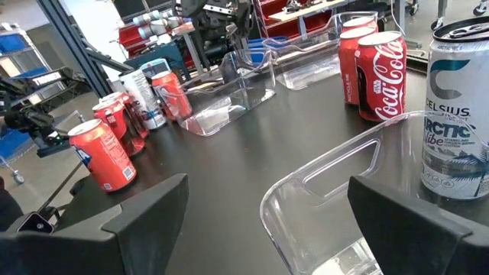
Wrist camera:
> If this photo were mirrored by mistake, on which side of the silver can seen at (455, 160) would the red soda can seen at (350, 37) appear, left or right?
right
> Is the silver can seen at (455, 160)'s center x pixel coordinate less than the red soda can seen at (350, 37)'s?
no
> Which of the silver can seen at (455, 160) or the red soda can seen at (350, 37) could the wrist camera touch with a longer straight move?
the red soda can
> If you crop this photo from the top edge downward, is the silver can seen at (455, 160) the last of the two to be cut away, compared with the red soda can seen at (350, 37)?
yes
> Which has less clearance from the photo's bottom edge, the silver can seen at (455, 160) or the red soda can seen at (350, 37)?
the silver can
